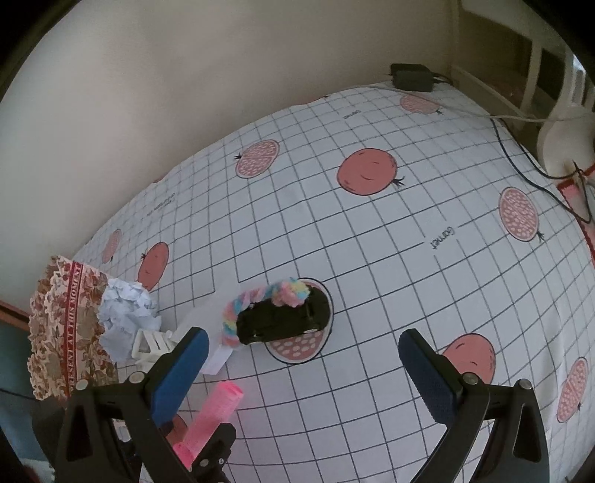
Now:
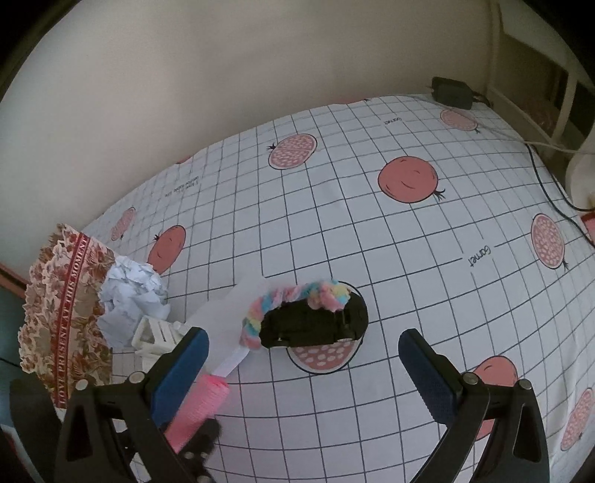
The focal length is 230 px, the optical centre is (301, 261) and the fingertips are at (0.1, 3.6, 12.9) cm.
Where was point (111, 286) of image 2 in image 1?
[107, 306]
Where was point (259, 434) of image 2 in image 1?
[251, 424]
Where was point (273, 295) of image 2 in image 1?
[242, 298]
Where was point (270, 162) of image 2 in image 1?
[237, 172]
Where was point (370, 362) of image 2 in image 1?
[341, 349]
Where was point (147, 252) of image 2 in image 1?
[136, 270]
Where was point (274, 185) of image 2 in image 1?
[242, 194]
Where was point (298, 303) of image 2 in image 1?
[264, 303]
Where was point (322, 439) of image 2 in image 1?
[306, 424]
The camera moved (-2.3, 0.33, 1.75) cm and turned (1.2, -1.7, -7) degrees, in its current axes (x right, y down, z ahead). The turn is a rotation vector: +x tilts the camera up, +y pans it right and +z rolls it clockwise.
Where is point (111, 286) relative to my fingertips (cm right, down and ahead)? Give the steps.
Same point in image 1: (107, 306)
Lens distortion: too large to triangulate
Depth by eye ≈ 15.4 cm
Right of the camera ≈ -17.2 cm
Down from the camera ≈ 2.2 cm
From the fingertips = (right, down, depth) - fingertips = (-17.2, 2.2, 15.4) - (0.1, 3.6, 12.9) = (-17.3, -1.4, 2.5) cm
Between the fingers? no
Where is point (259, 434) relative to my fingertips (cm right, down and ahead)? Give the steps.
Same point in image 1: (251, 424)
Lens distortion: too large to triangulate
Depth by eye ≈ 14.2 cm
Right of the camera ≈ -3.3 cm
Down from the camera ≈ 13.7 cm
From the fingertips = (right, down, depth) - fingertips = (-3.3, 13.7, 14.2) - (0.1, 3.6, 12.9) = (-3.4, 10.1, 1.3) cm
Between the fingers? no
